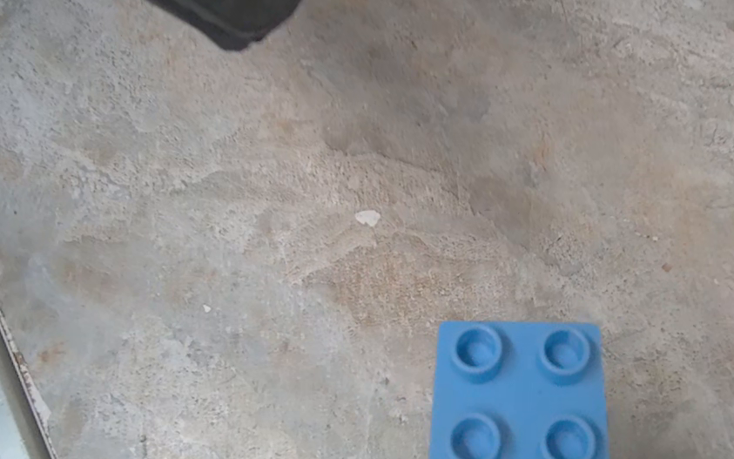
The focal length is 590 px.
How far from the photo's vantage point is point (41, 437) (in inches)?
8.98

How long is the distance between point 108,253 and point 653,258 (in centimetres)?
20.9

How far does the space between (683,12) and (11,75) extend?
30.0 cm

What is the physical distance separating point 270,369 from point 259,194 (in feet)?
0.226

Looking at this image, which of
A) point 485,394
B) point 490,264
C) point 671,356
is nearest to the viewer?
point 485,394

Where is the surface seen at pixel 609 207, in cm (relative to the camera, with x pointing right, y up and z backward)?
(9.7, 0.8, -22.2)

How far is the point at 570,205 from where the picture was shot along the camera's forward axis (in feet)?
0.741

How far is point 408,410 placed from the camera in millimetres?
203

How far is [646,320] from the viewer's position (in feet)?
0.651

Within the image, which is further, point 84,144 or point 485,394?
point 84,144

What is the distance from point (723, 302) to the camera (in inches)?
7.68

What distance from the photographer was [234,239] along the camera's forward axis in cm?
24.8

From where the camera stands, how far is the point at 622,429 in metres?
0.184

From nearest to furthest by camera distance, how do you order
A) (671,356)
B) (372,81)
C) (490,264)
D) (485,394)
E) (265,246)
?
(485,394) → (671,356) → (490,264) → (265,246) → (372,81)

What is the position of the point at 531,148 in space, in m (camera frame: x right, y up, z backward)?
(0.069, 0.031, -0.242)

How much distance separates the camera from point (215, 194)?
0.259 m

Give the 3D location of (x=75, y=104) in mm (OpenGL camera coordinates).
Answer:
(-117, 47, -294)

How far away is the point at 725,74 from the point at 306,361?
0.211 m

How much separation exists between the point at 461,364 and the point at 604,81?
0.193m

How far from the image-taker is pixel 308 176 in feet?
0.836

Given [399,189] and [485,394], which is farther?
[399,189]

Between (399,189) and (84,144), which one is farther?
(84,144)

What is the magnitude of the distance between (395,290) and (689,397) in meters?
0.114
